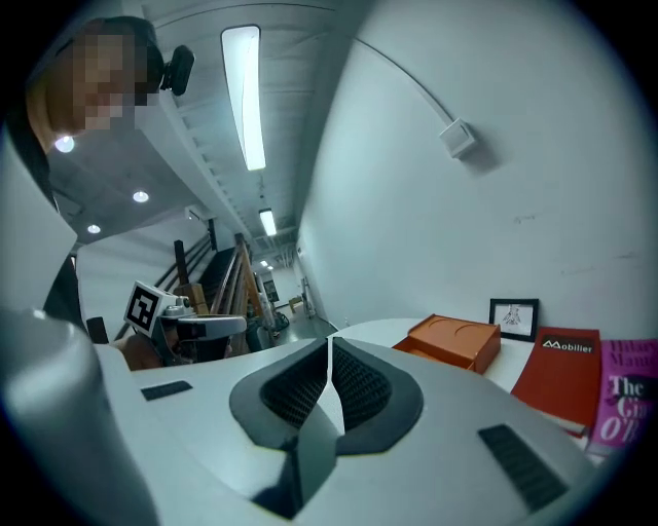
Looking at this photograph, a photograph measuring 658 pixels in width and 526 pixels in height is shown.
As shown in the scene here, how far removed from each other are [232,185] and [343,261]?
1835mm

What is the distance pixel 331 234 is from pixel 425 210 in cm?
111.7

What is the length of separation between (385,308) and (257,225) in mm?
3316

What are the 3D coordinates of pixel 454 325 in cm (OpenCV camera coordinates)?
(38.4, 19.1, 38.5)

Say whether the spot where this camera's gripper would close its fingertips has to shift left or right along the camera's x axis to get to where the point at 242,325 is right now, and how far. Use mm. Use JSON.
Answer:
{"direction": "left", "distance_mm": 128}

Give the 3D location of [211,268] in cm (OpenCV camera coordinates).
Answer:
(-302.2, 14.3, 341.1)

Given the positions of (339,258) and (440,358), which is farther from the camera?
(339,258)

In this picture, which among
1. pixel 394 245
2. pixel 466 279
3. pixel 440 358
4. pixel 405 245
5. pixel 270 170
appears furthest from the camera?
pixel 270 170

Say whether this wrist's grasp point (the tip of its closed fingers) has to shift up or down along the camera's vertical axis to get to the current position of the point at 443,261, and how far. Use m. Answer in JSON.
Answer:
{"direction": "up", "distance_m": 0.059}

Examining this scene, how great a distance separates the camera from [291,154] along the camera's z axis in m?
1.67

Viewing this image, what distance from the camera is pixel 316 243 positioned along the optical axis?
7.550 ft

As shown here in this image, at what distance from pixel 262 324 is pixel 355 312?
1.73 metres

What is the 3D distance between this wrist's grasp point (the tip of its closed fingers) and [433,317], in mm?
551

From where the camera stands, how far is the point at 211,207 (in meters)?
1.75

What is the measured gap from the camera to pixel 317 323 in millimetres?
3571

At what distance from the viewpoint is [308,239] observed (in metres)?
2.69

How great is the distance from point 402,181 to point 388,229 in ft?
0.85

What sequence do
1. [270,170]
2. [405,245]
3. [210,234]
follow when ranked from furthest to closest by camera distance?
[210,234] → [270,170] → [405,245]

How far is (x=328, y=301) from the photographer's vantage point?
262.2 cm

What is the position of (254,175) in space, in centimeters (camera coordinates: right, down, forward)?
(-100.2, -116.9, 179.2)

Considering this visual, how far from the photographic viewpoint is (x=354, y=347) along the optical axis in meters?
0.09

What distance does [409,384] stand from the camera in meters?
0.05

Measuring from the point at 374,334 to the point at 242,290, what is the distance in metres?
2.40

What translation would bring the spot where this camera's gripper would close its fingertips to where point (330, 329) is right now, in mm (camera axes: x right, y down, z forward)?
(19, 1307, 2945)

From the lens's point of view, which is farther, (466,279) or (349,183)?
(349,183)

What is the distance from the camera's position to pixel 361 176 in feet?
2.73

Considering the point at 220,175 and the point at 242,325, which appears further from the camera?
the point at 220,175
